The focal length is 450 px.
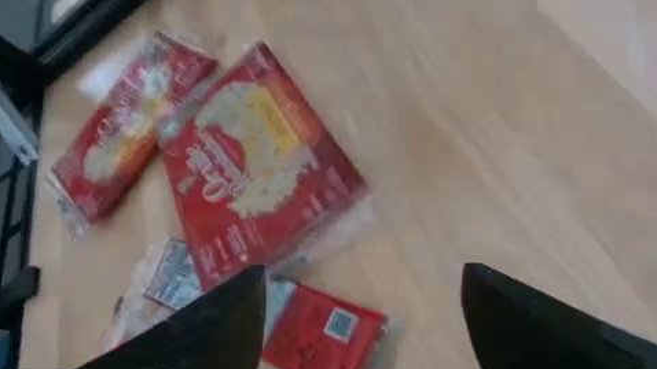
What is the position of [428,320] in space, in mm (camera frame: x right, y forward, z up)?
(43, 191, -59)

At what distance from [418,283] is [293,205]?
80 mm

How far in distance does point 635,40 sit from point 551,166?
0.224 ft

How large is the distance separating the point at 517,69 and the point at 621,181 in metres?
0.075

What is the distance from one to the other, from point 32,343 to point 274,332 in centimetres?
23.2

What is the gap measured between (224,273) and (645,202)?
0.634ft

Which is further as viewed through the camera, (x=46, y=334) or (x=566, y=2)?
(x=46, y=334)

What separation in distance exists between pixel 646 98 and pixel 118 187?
0.330 metres

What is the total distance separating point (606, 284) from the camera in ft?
0.542

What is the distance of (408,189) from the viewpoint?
22.3 centimetres

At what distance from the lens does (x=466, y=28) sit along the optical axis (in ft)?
0.818

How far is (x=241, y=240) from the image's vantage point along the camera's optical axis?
0.242 metres

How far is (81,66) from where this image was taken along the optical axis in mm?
486

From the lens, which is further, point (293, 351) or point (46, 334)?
point (46, 334)

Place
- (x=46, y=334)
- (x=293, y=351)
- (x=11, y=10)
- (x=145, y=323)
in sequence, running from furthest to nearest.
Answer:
(x=11, y=10) → (x=46, y=334) → (x=145, y=323) → (x=293, y=351)

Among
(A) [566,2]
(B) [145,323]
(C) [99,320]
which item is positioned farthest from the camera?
(C) [99,320]

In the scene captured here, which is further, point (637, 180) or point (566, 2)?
point (566, 2)

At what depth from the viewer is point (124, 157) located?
1.132 feet

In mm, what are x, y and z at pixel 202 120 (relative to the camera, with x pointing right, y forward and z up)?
(-87, 306, 44)

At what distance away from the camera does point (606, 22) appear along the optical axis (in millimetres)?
211

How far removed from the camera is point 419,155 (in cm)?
22.9

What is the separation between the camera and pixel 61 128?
1.472 ft

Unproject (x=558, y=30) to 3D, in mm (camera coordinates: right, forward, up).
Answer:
(112, 221, 75)
